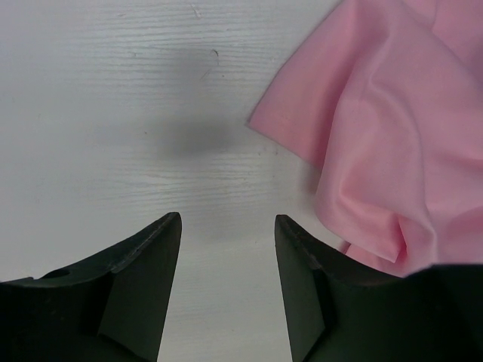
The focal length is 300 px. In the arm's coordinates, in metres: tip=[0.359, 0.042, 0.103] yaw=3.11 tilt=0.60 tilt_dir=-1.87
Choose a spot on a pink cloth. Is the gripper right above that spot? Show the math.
Pink cloth: pixel (376, 101)
Going straight down, the gripper lands at: (212, 174)
Error right in the picture ≈ 0.104 m
Error up in the picture ≈ 0.056 m
Picture right, in the arm's axes = (cos(yaw), sin(yaw)) = (cos(3.11), sin(3.11)) = (-1.000, 0.032)
Picture up, in the arm's axes = (-sin(yaw), cos(yaw)) = (-0.032, -1.000)
Move = error right · picture right + error up · picture up = 0.104 · (-1.000, 0.032) + 0.056 · (-0.032, -1.000) = (-0.106, -0.053) m
Goal = tip + move = (0.359, 0.042) + (-0.106, -0.053) = (0.253, -0.011) m
Length of the move = √((-0.106)² + (-0.053)²) = 0.119 m
Lined up (within 0.02 m)? 0.119 ≥ 0.02, so no
